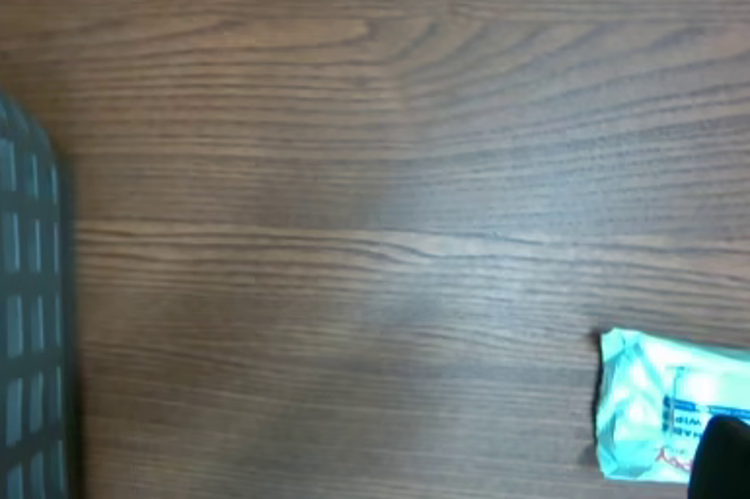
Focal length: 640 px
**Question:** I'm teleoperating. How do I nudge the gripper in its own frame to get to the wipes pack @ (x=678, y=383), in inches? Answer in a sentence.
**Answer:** The hand-frame displacement from the fingertips to the wipes pack @ (x=678, y=383) is 7.0 in to the right, 5.2 in down and 6.9 in forward.

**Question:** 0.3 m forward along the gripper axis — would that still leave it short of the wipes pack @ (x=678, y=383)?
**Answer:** No

